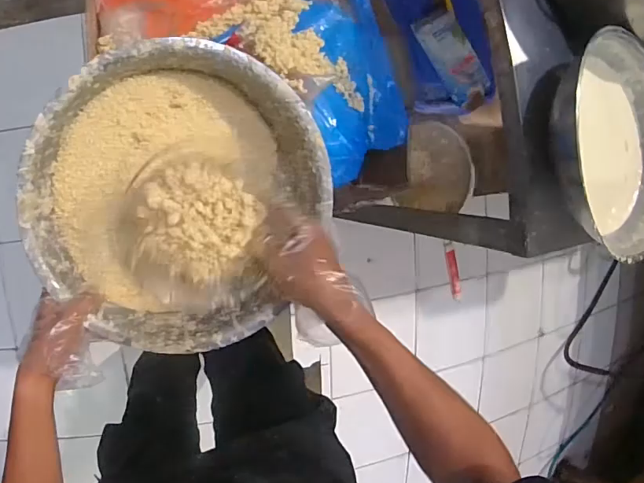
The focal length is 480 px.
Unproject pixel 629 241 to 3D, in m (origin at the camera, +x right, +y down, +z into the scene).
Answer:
(0.414, 0.005, 0.542)

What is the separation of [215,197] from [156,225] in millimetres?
68

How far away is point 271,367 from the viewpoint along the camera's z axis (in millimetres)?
919

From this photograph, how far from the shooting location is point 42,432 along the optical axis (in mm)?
399

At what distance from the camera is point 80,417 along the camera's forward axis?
1.237m

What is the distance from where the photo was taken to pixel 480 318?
1674 millimetres

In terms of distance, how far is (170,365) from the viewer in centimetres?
104.4

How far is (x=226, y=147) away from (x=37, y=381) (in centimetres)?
34.5

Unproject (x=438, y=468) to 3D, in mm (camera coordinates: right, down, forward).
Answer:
(119, 205, 404)

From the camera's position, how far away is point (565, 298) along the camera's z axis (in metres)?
1.857

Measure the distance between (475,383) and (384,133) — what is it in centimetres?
129.8

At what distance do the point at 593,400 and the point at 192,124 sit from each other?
2473mm

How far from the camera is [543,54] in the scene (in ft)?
1.815

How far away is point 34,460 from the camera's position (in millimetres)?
377

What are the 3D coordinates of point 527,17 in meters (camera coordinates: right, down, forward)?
(0.285, -0.278, 0.541)

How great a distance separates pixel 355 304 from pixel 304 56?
352 mm

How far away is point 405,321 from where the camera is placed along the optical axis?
1.536 meters
